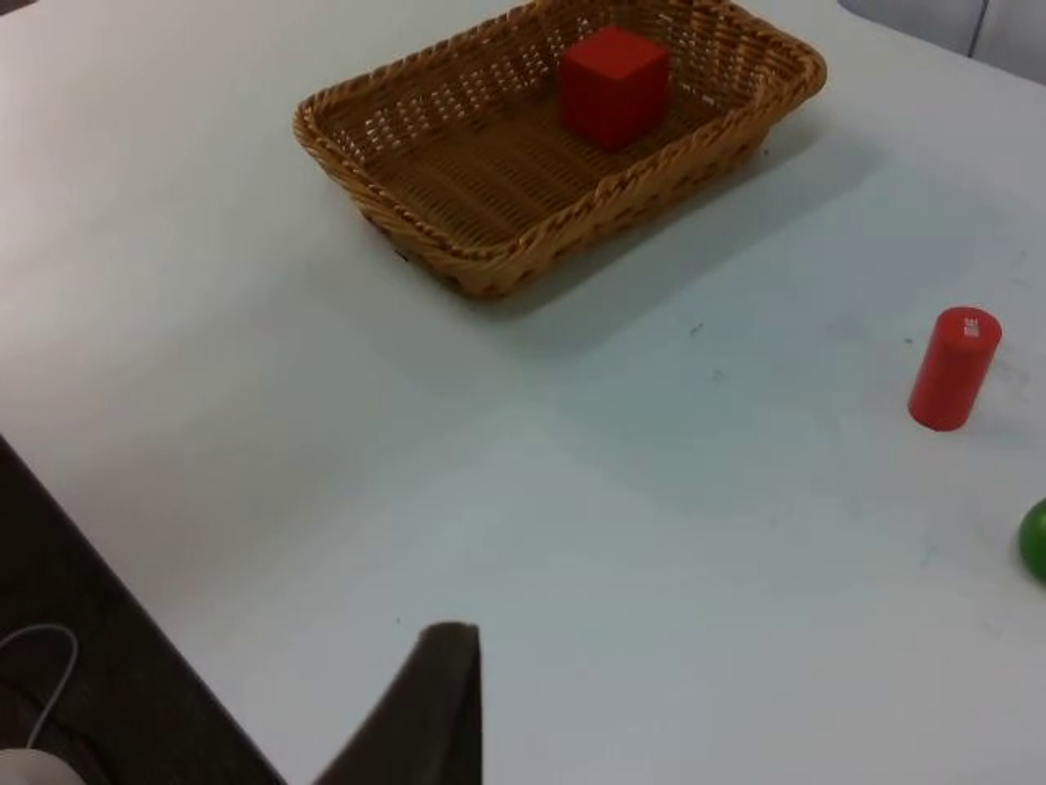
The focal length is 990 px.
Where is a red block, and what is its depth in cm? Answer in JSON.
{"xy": [612, 72], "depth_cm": 59.3}
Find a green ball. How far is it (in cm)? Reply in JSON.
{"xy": [1033, 530], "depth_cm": 42.2}
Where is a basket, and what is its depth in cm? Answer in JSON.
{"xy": [448, 148], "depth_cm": 64.0}
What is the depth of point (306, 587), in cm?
44.3
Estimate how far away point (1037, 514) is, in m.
0.424
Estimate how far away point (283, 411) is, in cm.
51.4
